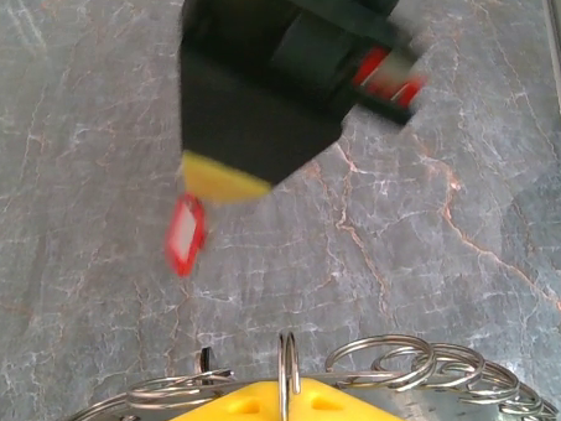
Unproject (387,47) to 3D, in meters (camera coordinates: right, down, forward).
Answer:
(0.028, -0.043, 0.128)

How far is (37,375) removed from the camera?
0.765 ft

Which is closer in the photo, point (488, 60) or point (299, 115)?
point (299, 115)

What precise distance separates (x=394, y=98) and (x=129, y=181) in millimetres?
217

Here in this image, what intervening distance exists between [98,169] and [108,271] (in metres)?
0.081

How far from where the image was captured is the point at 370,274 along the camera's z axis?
0.895 ft

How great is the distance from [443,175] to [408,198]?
0.034 metres

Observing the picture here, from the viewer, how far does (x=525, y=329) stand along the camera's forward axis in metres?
0.253

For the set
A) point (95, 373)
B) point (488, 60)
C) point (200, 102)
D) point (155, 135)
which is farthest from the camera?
point (488, 60)

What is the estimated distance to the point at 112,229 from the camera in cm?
28.8

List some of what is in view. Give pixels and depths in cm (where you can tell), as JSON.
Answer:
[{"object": "keyring", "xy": [286, 363]}, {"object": "red tag", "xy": [185, 237], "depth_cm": 22.7}]

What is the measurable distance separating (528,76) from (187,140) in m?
0.330

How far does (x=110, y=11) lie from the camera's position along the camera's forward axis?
1.432 ft

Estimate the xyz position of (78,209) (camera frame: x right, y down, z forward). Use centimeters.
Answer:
(-12.4, 0.0, 29.7)

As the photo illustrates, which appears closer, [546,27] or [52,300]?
[52,300]

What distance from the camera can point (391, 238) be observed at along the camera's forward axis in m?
0.288

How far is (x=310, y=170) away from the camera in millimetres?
321

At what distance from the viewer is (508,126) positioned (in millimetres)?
351
